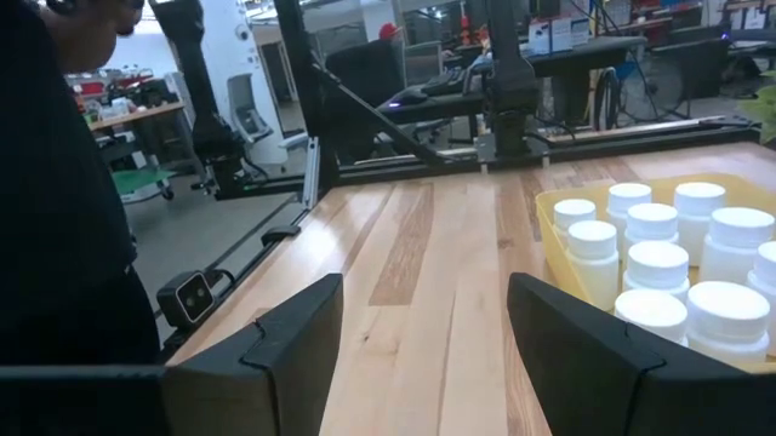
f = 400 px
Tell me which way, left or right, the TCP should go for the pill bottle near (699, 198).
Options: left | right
right
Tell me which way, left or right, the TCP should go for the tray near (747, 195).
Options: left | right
right
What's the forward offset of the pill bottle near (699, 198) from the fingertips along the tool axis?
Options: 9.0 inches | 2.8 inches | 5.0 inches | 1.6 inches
9.0 inches
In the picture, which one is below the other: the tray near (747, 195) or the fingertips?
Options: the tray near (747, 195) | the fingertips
the fingertips
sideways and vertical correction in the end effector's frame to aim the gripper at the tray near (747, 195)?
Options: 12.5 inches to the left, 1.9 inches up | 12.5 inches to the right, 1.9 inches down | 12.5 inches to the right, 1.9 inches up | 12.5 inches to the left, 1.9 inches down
12.5 inches to the right, 1.9 inches down
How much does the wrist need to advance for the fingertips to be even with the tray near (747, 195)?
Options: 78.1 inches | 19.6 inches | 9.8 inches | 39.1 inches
9.8 inches
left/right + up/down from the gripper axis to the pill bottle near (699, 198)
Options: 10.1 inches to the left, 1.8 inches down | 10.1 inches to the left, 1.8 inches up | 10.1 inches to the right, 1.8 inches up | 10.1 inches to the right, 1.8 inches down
10.1 inches to the right, 1.8 inches down
